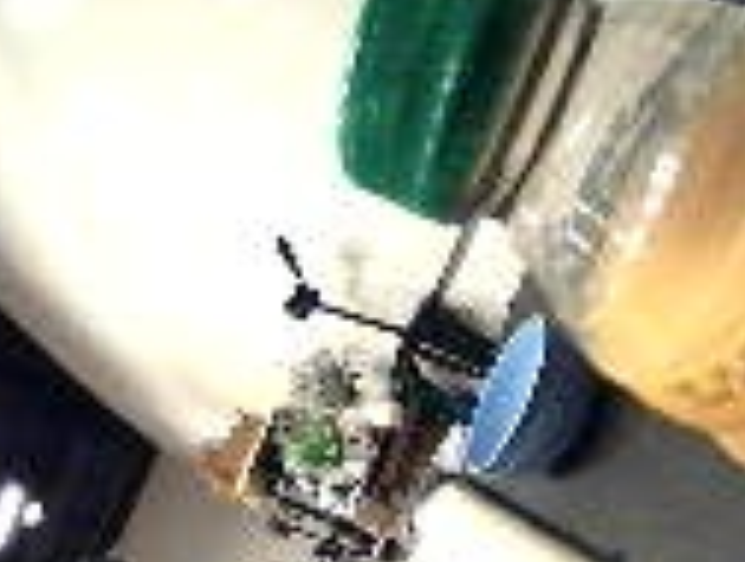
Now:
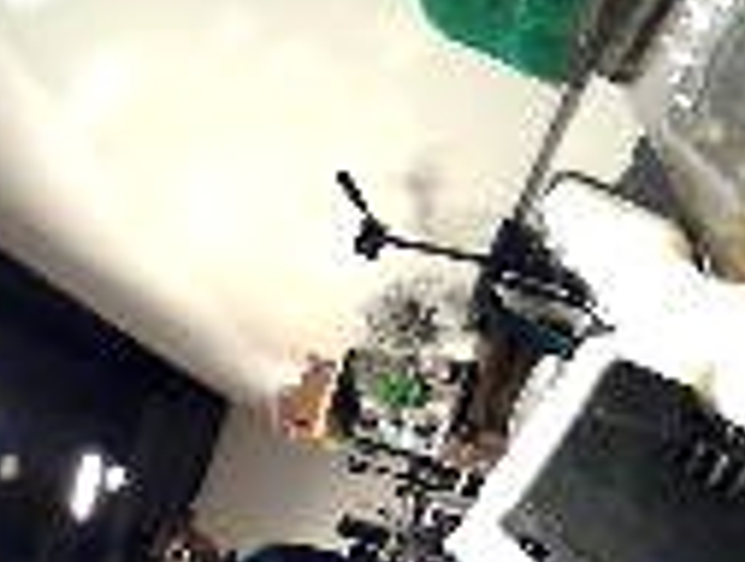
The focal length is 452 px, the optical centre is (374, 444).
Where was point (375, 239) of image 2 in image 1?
[305, 304]
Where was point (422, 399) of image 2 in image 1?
[340, 458]
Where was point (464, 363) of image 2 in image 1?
[381, 428]
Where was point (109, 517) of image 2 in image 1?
[22, 554]
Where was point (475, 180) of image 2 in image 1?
[401, 260]
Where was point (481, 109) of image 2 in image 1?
hidden
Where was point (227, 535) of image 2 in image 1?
out of view
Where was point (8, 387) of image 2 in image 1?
out of view
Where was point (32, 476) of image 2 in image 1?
out of view
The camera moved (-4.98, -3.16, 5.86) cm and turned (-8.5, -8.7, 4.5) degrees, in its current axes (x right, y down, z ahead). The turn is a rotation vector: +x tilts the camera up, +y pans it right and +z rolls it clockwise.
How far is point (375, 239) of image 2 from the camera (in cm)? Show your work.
Same point in image 1: (305, 304)
Lens distortion: too large to triangulate
Depth by eye ≈ 109.7 cm
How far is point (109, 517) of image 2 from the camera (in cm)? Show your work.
Same point in image 1: (22, 554)
Lens distortion: too large to triangulate
Depth by eye ≈ 470.3 cm
